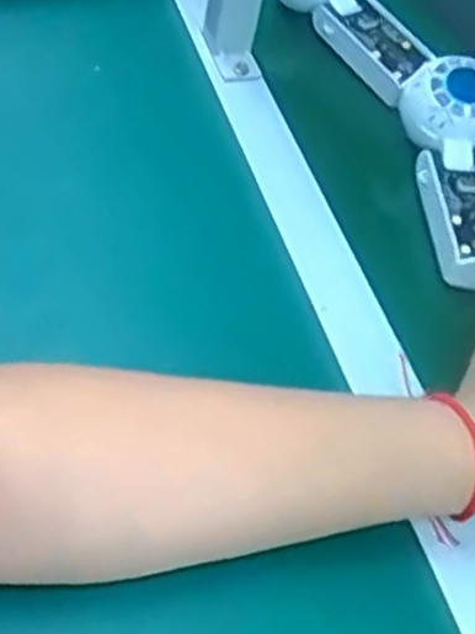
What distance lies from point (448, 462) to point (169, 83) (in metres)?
0.368

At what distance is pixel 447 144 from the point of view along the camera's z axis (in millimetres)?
606

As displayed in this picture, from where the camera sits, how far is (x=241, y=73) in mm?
652

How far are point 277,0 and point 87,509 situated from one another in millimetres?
519

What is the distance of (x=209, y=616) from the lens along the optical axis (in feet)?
1.304

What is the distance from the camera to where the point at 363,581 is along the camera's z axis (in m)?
0.403

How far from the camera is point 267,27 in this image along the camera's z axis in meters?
0.760

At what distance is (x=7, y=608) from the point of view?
1.244 feet

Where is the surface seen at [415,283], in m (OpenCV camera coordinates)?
(0.112, -0.022, 0.586)

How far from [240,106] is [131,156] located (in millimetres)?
101

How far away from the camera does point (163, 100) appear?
0.651 m

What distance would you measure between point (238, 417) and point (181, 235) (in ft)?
1.123

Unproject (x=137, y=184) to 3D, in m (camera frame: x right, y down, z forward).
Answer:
(-0.079, -0.105, 0.694)

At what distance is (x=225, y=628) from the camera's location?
1.303ft

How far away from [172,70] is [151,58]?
2.0 centimetres

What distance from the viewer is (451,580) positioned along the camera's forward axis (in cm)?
43.1

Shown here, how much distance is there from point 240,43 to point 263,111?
0.059 m

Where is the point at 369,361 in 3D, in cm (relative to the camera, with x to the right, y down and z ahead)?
(7.2, 2.4, 51.0)

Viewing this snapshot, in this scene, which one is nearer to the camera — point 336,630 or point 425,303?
point 336,630
